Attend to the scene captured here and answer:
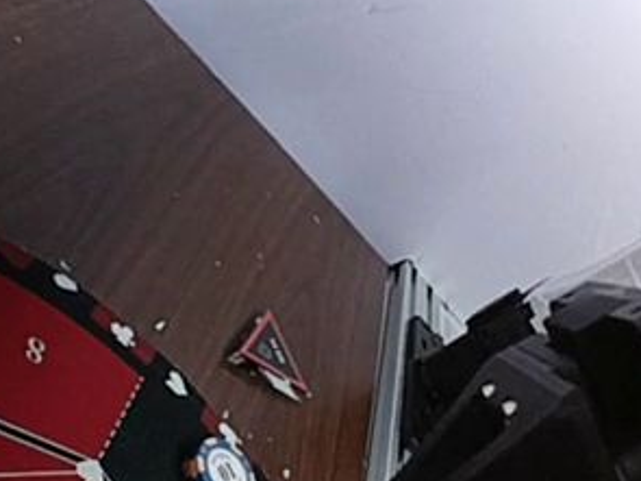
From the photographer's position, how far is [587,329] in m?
0.152

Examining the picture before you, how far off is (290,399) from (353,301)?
194 millimetres

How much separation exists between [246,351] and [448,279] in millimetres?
423

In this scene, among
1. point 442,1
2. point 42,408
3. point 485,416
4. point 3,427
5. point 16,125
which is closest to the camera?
point 485,416

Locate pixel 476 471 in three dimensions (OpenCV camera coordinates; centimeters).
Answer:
(3.2, 4.6, 14.1)

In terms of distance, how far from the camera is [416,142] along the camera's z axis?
2.540 ft

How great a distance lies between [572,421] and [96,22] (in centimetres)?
55.9

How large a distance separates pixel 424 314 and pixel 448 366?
138mm

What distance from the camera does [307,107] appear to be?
77.4cm

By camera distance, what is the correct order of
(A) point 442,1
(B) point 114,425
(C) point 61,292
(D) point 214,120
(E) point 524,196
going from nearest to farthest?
(B) point 114,425
(C) point 61,292
(D) point 214,120
(A) point 442,1
(E) point 524,196

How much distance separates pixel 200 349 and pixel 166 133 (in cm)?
20.3

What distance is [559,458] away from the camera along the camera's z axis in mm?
135

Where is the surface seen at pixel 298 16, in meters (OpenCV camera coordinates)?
(-0.022, -0.234, 0.740)

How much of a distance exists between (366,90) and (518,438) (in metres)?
0.653

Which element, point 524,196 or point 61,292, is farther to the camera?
point 524,196

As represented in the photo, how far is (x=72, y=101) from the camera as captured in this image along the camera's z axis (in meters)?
0.484

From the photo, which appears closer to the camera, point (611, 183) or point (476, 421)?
point (476, 421)

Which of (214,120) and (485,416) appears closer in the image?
(485,416)

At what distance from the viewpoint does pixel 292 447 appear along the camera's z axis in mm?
447

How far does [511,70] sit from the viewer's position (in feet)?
2.396

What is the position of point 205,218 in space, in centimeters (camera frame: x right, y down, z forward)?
(-8.5, -1.6, 53.6)

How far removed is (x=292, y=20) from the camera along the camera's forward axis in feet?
2.433

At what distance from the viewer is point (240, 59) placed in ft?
2.505
